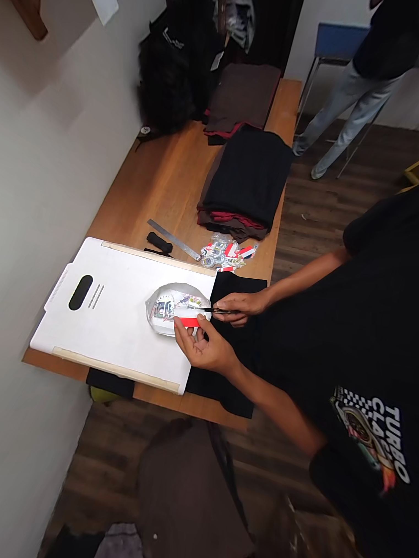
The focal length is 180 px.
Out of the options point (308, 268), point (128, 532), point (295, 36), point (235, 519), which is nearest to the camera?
point (308, 268)

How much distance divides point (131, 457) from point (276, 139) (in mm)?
2202

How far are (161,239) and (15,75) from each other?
0.679 m

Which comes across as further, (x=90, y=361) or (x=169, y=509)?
(x=169, y=509)

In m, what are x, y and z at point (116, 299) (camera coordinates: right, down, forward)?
(-0.313, 0.068, 0.604)

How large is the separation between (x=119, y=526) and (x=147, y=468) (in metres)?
0.924

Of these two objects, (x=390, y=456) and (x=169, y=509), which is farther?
(x=169, y=509)

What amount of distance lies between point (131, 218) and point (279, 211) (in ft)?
2.366

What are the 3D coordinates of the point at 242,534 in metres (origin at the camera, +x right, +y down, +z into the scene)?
(0.129, 0.986, 0.691)

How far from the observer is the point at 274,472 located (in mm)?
1201

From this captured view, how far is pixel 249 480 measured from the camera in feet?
3.986

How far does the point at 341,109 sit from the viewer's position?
1.523 m

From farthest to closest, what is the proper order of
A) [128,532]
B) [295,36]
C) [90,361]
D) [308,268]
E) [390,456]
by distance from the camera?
[295,36] > [128,532] > [90,361] > [308,268] > [390,456]

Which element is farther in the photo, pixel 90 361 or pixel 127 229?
pixel 127 229

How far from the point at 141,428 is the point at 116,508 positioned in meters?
0.453

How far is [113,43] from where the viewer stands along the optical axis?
736 mm

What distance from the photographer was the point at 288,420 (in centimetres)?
33.6

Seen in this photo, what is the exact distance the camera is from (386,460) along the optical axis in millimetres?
189

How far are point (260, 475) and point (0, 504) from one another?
5.360 ft

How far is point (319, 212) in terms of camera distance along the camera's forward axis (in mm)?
1850

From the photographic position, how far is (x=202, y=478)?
75.8 centimetres

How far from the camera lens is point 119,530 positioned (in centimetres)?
114.0

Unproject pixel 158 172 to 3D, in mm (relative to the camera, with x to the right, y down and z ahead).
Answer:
(-269, -557, 941)
